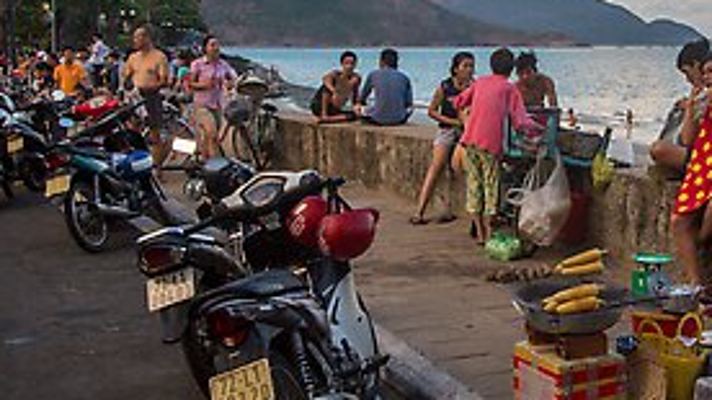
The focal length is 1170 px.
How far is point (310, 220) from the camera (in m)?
5.324
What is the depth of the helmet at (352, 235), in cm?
525.4
